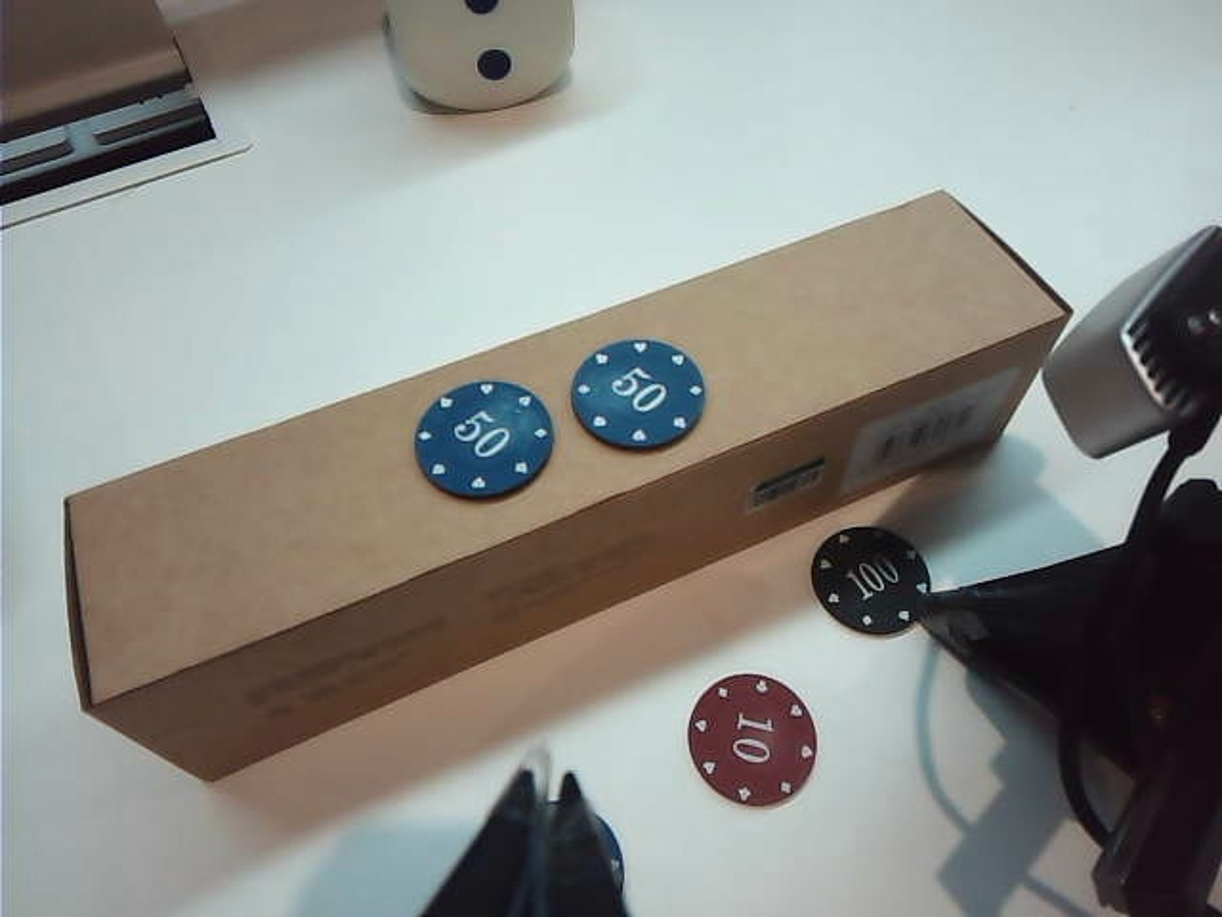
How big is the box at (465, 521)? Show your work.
Physical size ≈ 29.0 cm
Endpoints: (75, 661), (1066, 307)
Apparent size = √((1066 - 75)² + (661 - 307)²) = 1052 px
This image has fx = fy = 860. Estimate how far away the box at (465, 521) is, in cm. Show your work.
Distance from the camera = focal length · physical size / apparent size = 860 · 29.0 / 1052 = 23.7 cm
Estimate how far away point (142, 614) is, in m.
0.217
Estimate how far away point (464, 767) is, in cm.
26.1
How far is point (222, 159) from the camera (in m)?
0.409
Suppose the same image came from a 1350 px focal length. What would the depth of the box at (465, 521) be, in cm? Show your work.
Distance from the camera = focal length · physical size / apparent size = 1350 · 29.0 / 1052 = 37.2 cm
